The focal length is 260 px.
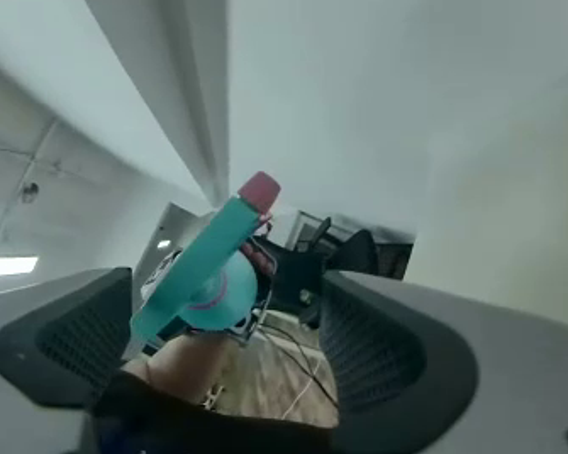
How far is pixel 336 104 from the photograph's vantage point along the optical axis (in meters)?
0.56

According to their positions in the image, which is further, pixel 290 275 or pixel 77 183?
pixel 77 183

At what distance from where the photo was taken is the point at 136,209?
10.465ft

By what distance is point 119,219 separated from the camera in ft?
10.31

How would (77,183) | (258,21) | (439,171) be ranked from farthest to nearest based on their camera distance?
1. (77,183)
2. (439,171)
3. (258,21)

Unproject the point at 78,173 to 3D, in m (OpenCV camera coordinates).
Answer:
(-2.365, -0.493, 2.323)

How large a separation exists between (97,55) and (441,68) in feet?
2.09

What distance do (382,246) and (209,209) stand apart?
2274 millimetres

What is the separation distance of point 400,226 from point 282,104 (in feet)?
3.48

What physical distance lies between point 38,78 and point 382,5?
4.055 feet

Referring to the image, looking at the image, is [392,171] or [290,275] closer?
[392,171]

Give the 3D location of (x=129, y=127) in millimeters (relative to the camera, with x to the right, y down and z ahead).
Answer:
(-595, -365, 815)

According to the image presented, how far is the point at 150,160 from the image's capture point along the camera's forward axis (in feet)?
4.70

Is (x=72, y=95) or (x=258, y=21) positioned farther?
(x=72, y=95)

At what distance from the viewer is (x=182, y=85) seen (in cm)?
65.3

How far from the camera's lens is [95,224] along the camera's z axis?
120.45 inches

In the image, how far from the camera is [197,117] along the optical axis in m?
0.91

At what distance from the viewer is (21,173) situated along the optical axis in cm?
165.3

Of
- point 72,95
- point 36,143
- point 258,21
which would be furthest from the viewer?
point 36,143

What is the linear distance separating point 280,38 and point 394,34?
204 mm

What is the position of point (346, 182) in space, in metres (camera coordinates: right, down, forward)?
(0.260, -0.175, 1.061)

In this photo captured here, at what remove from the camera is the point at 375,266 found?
144.1 cm

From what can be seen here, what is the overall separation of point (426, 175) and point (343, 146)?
27.2 cm
